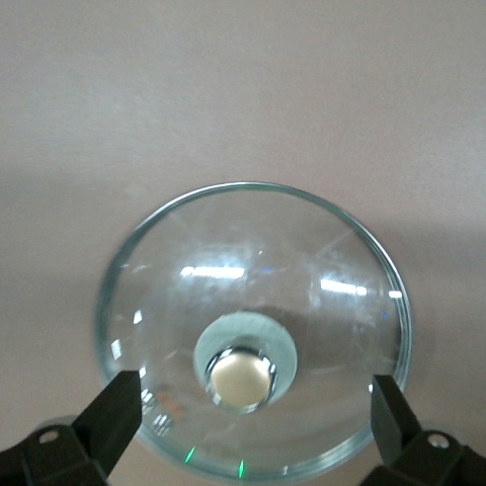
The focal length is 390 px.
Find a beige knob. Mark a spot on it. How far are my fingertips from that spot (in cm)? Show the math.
Where the fingertips would meet: pixel (257, 395), depth ≈ 16.4 cm
Beige knob: pixel (241, 376), depth ≈ 24.5 cm
Ahead = object depth − fingertip depth = 24.5 − 16.4 = 8.1 cm
Right of the fingertips ≈ -1.5 cm
Down from the fingertips ≈ 1.8 cm
Distance = √(ahead² + right² + down²) = √(8.1² + (-1.5)² + 1.8²) = 8.4 cm
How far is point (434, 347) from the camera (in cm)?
30.3
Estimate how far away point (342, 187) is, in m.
0.28
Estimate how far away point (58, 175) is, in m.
0.29
